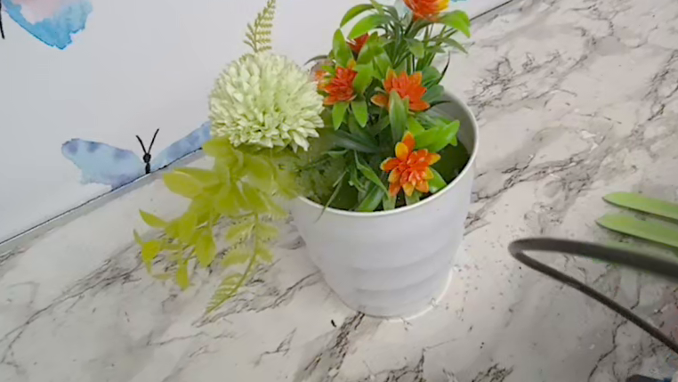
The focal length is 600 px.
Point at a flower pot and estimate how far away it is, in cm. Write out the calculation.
Pixel: (382, 255)
Opposite edges: (325, 279), (471, 179)
Span in the image = sqrt((471 - 325)**2 + (279 - 179)**2) = 177 px
Actual span ~ 11.3 cm
Depth = focal length * actual span / span in the image = 600 * 11.3 / 177 = 38.3 cm
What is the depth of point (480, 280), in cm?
42.8
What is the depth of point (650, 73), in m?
0.593
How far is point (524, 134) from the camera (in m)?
0.540
